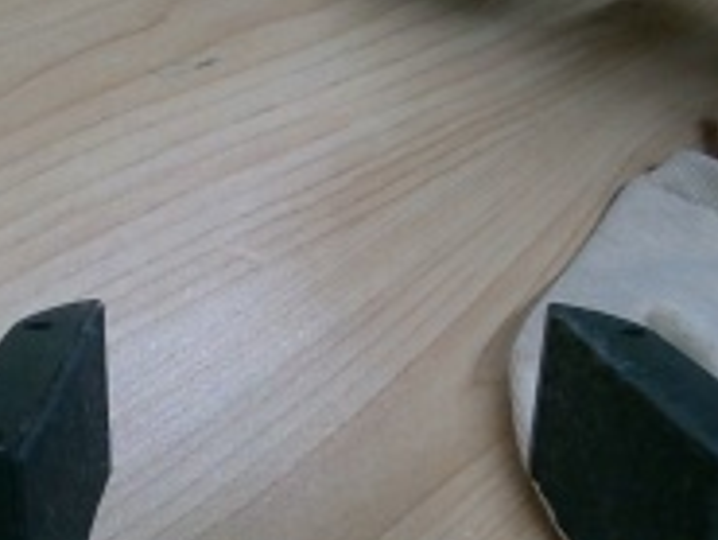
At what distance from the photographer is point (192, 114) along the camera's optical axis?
0.682ft

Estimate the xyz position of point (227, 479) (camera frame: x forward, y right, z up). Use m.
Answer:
(0.151, -0.024, -0.038)

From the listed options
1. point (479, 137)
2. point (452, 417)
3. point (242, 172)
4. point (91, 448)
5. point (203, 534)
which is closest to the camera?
point (91, 448)

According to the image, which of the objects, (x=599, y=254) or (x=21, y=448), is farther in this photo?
(x=599, y=254)

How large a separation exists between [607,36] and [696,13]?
0.042m

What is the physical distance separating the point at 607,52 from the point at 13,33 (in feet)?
0.568

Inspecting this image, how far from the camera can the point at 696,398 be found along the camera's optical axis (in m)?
0.085

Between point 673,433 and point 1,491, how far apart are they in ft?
0.196

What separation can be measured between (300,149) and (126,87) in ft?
0.152

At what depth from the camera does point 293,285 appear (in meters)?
0.183

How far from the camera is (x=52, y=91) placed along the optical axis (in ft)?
0.657

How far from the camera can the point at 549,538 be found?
162mm

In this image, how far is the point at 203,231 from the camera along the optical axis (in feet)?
0.609

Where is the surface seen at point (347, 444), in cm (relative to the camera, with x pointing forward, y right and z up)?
(16.2, -0.3, -3.4)

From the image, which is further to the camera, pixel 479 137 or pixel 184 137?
pixel 479 137

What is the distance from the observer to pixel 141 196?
18.7 cm

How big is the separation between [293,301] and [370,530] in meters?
0.052

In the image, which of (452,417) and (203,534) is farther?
(452,417)

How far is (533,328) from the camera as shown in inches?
7.51

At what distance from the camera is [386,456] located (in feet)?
0.536

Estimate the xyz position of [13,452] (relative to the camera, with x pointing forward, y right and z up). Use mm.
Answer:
(65, -28, -15)

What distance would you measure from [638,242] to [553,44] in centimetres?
8.0

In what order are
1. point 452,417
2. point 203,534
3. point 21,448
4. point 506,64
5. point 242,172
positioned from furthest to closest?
point 506,64, point 242,172, point 452,417, point 203,534, point 21,448
